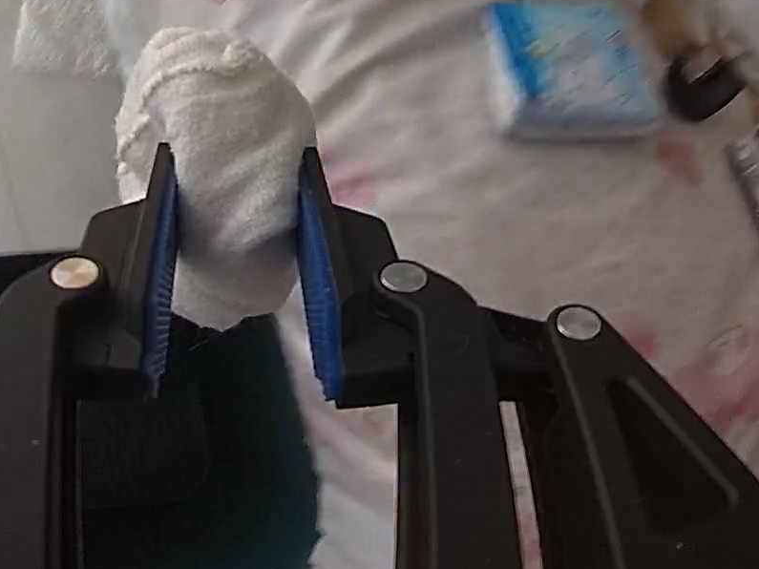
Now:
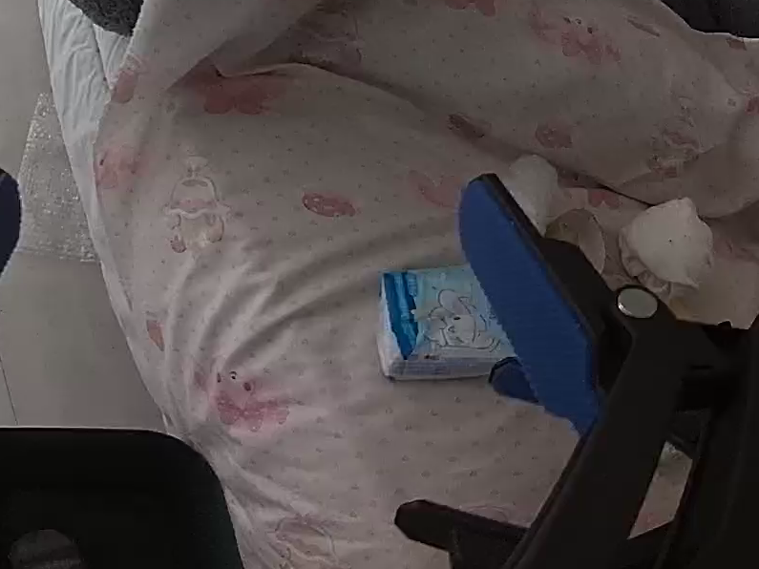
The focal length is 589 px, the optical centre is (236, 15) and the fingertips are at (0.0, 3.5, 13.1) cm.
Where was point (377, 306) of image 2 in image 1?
[481, 46]
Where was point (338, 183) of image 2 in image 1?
out of view
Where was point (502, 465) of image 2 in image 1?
[644, 257]
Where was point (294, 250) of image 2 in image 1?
out of view
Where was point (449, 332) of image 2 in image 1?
[575, 75]
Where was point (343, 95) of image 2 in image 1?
out of view
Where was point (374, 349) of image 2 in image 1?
[484, 100]
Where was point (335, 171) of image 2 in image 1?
out of view
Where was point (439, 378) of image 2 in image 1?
[567, 137]
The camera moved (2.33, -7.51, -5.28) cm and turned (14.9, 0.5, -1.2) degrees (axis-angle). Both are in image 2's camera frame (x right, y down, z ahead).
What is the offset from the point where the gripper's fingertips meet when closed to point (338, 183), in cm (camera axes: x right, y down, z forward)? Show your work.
In image 1: out of view, so can't triangulate
Depth by eye ≈ 32.7 cm
Right of the camera ≈ 5.9 cm
Down from the camera ≈ 9.7 cm
From the fingertips = (right, down, depth) − fingertips = (5.9, 9.7, 32.7) − (0.0, 3.5, 13.1) = (5.9, 6.2, 19.6) cm
Between the fingers? no
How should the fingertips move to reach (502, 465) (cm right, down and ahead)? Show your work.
In image 1: (644, 257)
Lens distortion: large, but it has little effect on this depth
Corrected for the turn = (644, 257) rotated by (-14.9, -0.5, 1.2) degrees = (694, 471)
Shift in x = 694 − 502 = 192 px
Pixels from centre = 694 − 236 = 458 px
Depth = (focal length × move right − pixels from centre × move ahead) ÷ shift = (589 × 2.33 − 458 × (-5.28)) ÷ 192 = (1372.37 − (-2418.24)) ÷ 192 = 3790.61 ÷ 192 = 19.7 cm
Right of the camera ≈ 12.7 cm
Down from the camera ≈ 21.5 cm
From the fingertips = (right, down, depth) − fingertips = (12.7, 21.5, 19.7) − (0.0, 3.5, 13.1) = (12.7, 18.0, 6.6) cm
Between the fingers? no
